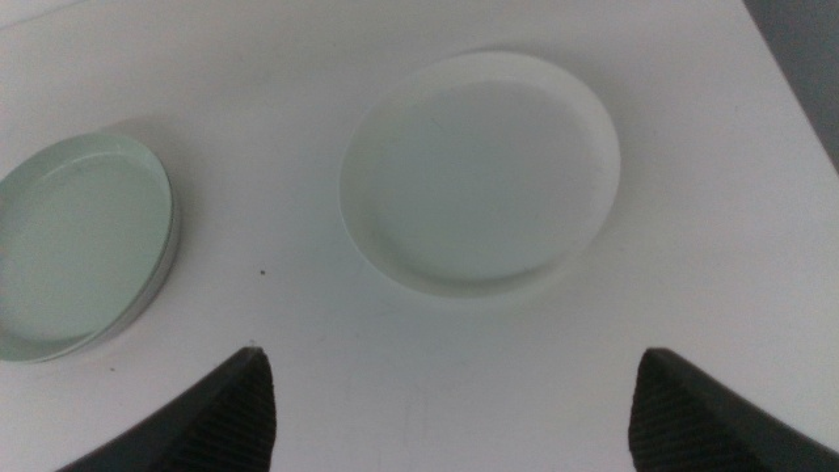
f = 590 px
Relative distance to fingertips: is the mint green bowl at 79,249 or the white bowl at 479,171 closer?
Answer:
the white bowl
